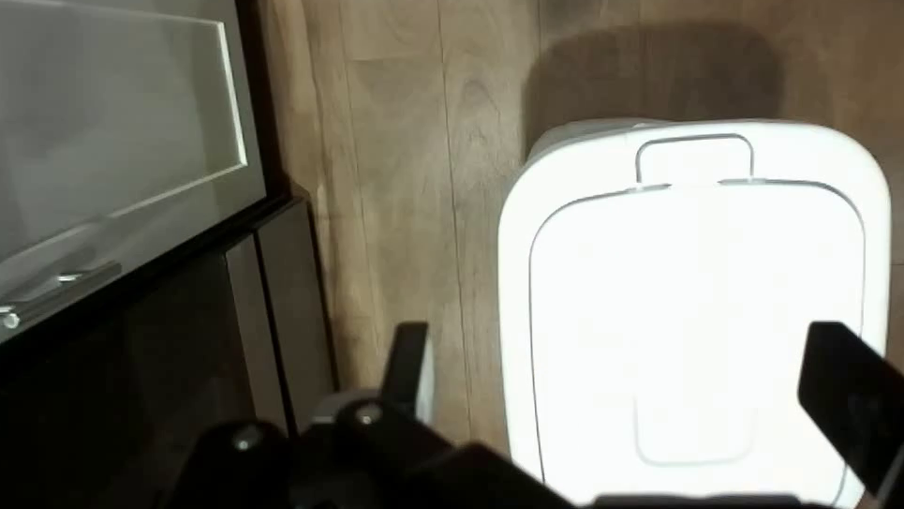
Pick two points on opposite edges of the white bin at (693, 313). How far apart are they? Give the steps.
True size ≈ 31.4 cm
Edges: (498, 306), (888, 317)
Size in the image = √((888 − 498)² + (317 − 306)²) = 390 px
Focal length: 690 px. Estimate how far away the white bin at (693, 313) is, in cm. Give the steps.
Distance from the camera = focal length × true size ÷ size in the image = 690 × 31.4 ÷ 390 = 55.6 cm
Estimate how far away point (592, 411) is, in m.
0.587
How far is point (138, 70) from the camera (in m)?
0.687
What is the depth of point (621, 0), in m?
1.031
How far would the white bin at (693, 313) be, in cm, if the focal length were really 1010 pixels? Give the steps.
Distance from the camera = focal length × true size ÷ size in the image = 1010 × 31.4 ÷ 390 = 81.3 cm
